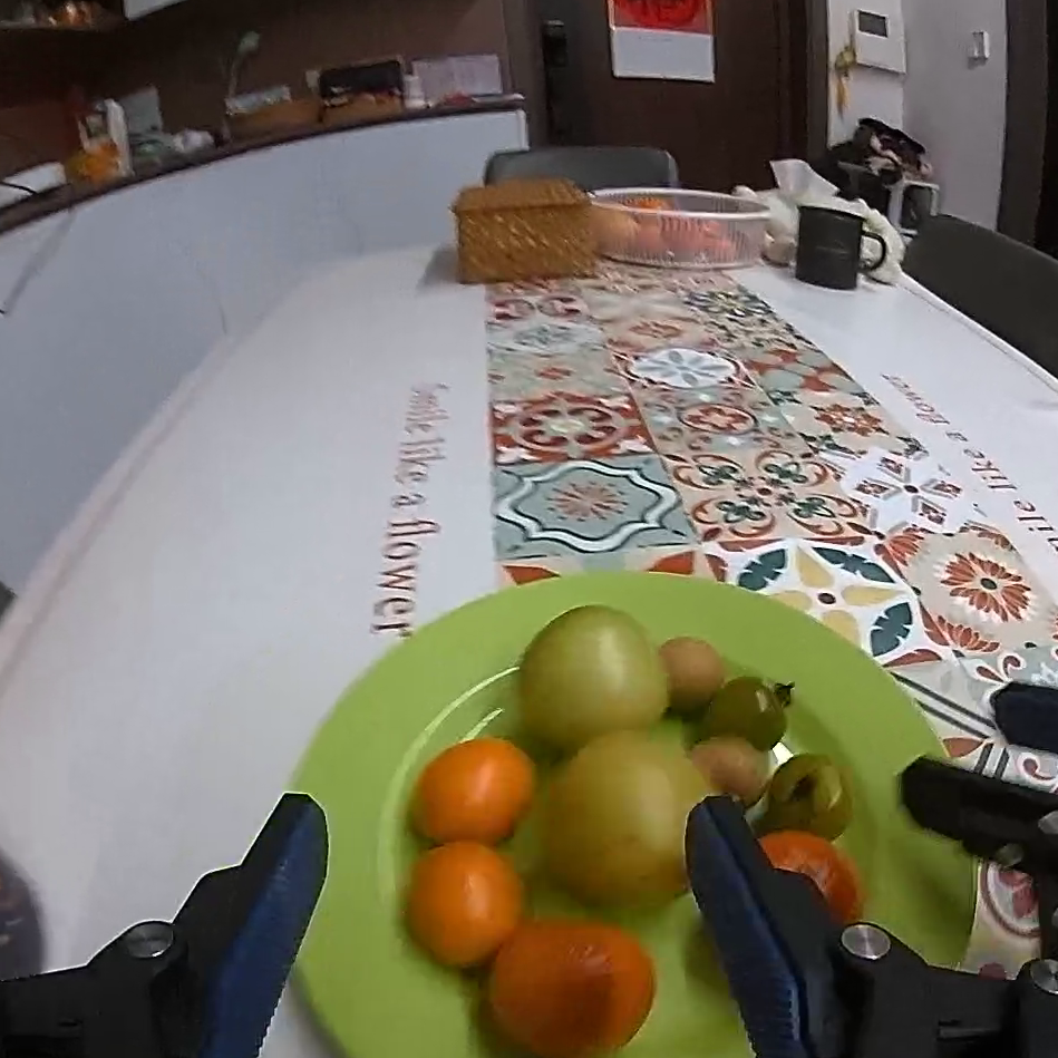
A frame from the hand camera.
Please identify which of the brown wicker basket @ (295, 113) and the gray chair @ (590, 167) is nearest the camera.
The gray chair is nearer.
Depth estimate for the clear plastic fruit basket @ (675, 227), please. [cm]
Its depth is about 70.1 cm.
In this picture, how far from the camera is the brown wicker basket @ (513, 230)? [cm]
That's 67.4 cm.
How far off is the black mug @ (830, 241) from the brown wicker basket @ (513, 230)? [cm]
Around 37.6 cm, point to point.
